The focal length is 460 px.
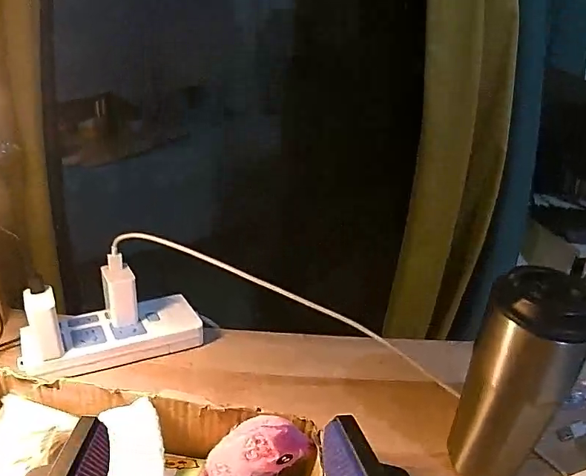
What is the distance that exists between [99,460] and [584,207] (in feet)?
5.166

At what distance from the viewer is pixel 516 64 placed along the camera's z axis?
80.6 centimetres

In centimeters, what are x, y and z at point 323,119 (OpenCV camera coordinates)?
(6.1, -22.4, 84.6)

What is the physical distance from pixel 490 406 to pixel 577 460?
0.512 feet

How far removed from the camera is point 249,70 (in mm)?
779

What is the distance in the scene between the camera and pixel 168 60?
0.722m

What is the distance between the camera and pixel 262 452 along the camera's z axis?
0.863ft

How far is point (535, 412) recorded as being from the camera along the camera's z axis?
0.278 metres

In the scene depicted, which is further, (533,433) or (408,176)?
(408,176)

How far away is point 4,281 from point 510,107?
35.99 inches

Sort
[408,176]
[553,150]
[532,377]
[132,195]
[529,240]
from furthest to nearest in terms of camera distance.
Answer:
[553,150] > [529,240] > [408,176] > [132,195] > [532,377]

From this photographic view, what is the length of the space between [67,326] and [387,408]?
0.332 m

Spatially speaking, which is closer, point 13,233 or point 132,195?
point 13,233

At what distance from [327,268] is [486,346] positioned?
0.654 m

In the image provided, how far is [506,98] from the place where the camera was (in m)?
0.816

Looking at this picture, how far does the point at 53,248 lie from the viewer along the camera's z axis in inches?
21.13

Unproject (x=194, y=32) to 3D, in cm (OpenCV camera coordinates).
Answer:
(-15.5, -36.2, 72.5)

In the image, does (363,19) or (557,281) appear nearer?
(557,281)

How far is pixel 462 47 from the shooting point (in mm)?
750

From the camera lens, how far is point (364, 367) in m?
0.458

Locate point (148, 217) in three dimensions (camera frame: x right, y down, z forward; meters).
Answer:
(-0.258, -0.040, 0.798)

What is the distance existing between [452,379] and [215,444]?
26.9 cm

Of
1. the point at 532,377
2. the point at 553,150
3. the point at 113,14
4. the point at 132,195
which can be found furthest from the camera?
the point at 553,150
